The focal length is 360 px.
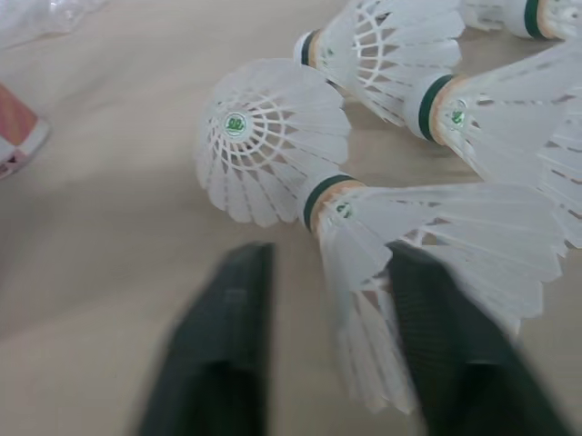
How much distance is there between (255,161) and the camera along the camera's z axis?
157 millimetres

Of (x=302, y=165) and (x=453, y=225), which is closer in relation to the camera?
(x=453, y=225)

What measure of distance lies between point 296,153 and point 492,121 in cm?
7.5

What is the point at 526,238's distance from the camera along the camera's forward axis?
0.09 metres

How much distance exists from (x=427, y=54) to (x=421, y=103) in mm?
35

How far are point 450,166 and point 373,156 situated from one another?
0.04 m

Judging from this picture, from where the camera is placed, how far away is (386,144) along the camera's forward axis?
6.57 inches

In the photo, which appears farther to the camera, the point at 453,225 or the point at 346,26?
the point at 346,26

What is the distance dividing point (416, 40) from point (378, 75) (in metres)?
0.02

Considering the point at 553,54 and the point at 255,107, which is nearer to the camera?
the point at 553,54

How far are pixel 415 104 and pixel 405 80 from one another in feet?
0.07

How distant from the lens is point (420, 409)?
0.07 metres

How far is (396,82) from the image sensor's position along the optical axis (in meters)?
0.16

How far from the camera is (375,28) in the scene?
165 mm

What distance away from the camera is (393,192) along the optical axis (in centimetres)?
11.6

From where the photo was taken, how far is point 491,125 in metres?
0.12

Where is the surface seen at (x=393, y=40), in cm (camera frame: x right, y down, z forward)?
(4.8, -8.3, 16.5)

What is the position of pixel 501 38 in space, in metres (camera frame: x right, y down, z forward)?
(0.102, -0.087, 0.171)

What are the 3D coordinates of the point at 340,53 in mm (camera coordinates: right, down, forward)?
(24, -79, 170)

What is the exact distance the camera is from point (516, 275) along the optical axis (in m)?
0.09

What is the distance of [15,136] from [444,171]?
0.30 meters
